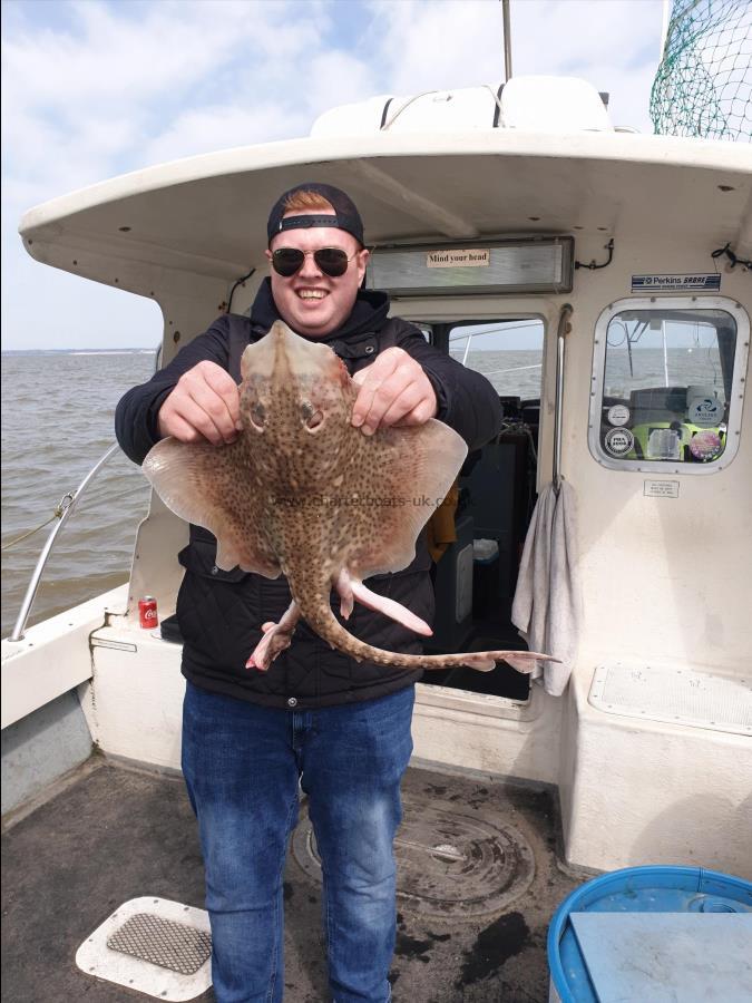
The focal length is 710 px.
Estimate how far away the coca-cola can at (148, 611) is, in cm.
481.6
